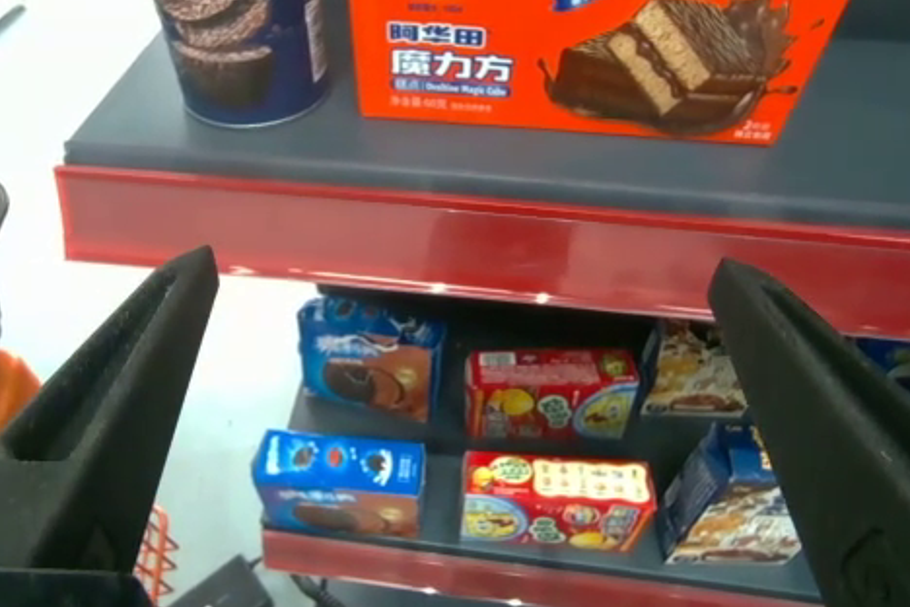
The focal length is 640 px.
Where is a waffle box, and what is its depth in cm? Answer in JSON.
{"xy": [630, 43], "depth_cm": 22.9}
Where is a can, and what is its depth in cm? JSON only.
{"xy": [238, 0], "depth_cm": 22.9}
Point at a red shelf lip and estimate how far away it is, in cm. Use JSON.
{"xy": [903, 285], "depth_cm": 22.9}
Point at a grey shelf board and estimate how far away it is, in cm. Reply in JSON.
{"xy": [899, 156], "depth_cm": 25.0}
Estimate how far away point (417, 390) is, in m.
0.62
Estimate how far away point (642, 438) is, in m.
0.62
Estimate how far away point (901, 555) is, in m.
0.07
